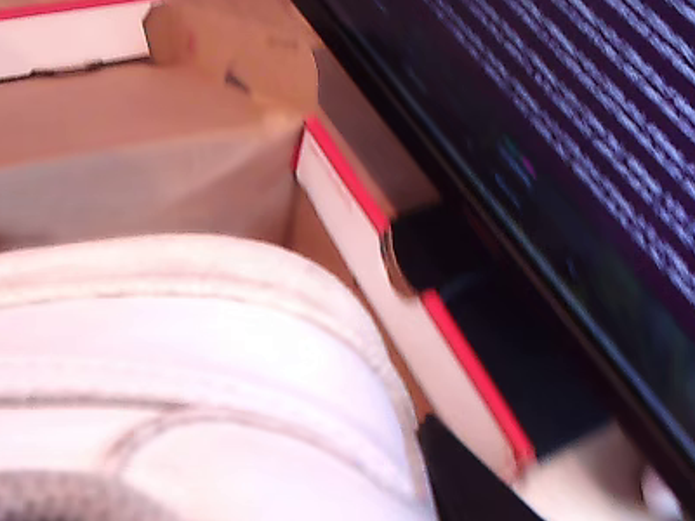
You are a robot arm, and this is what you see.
Could you estimate how far the point at (226, 162) is from the camera in m?
0.408 m
What distance is the point at (350, 216) from the camera at in m?
0.398 m
How far is the point at (273, 233) from me, looking through this camera in m?
0.455 m
Judge whether the point at (614, 372) lies more than 0.8 m away from the camera.
Nope
I'd like the distance from the camera to the point at (348, 115). Answer in m.
0.600 m
